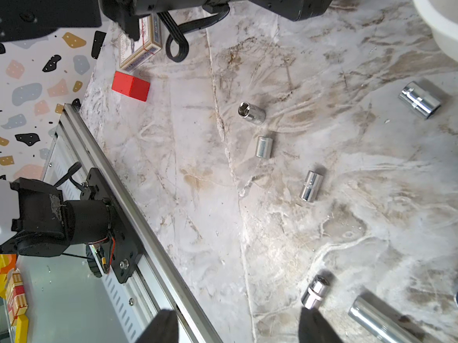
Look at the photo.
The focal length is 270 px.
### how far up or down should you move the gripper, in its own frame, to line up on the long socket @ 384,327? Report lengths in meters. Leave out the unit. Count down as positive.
0.091

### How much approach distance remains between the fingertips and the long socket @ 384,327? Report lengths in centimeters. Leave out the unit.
6.2

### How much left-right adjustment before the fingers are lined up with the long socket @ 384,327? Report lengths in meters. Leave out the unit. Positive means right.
0.103

